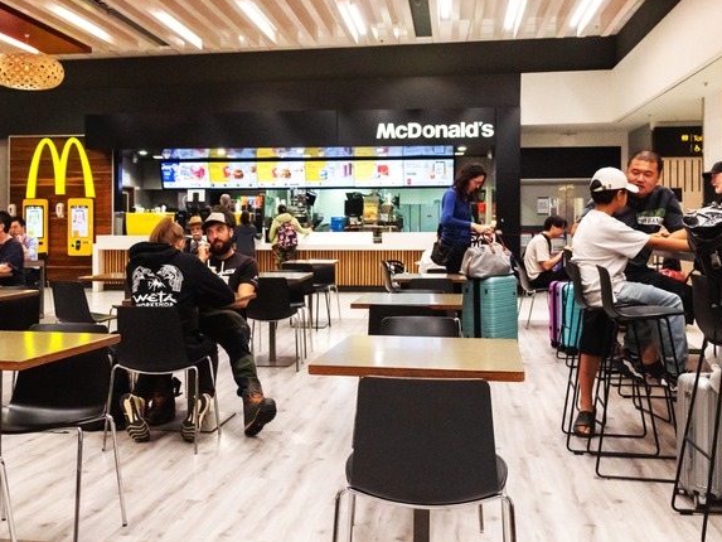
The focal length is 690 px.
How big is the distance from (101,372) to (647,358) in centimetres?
310

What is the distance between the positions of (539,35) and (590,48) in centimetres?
98

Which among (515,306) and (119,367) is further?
(515,306)

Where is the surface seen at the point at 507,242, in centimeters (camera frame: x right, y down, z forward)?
(267, -52, 1266)

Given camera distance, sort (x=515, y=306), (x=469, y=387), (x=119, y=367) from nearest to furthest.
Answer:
(x=469, y=387) → (x=119, y=367) → (x=515, y=306)

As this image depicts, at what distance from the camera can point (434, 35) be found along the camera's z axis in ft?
39.7

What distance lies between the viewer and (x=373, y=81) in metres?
13.0

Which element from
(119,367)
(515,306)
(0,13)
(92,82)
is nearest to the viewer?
(119,367)

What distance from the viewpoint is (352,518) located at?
94.5 inches

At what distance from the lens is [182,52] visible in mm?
13262

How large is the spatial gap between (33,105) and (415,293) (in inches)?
468

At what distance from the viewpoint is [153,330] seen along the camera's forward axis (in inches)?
147

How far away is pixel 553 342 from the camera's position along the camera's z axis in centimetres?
720

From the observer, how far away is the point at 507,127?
41.0 feet

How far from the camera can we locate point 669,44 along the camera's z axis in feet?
30.2

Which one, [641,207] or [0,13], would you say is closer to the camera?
[641,207]

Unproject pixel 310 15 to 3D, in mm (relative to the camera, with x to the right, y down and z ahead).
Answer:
(-733, -3706, 10028)

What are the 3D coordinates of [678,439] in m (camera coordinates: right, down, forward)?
(1.53, 0.81, 3.36)

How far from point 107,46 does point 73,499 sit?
33.3ft

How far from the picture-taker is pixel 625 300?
12.2 feet

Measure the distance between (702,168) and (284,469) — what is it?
10.4m

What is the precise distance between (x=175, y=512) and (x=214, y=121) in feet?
35.4

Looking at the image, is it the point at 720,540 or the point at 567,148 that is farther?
the point at 567,148
